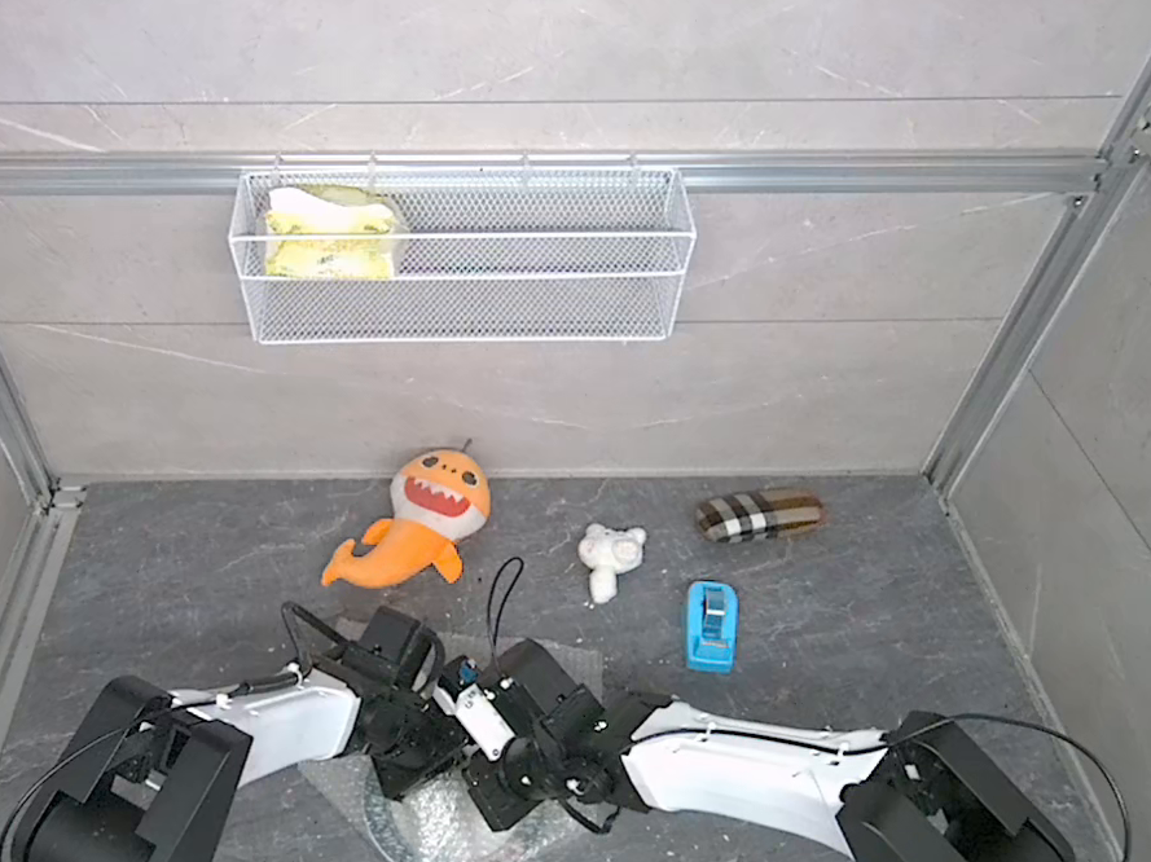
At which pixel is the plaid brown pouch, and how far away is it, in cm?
(748, 517), 114.3 cm
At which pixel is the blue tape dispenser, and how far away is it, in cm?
(714, 603), 104.2 cm
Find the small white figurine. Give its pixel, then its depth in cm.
(606, 553), 110.9 cm
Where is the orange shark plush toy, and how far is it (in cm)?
(439, 495), 109.5 cm
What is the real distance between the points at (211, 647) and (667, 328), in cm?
60.1
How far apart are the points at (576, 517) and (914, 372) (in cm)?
44.4
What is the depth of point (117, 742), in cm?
53.5
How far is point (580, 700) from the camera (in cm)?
73.9
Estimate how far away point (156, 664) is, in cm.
106.9
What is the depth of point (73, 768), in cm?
53.2
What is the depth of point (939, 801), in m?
0.551
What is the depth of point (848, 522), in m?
1.192
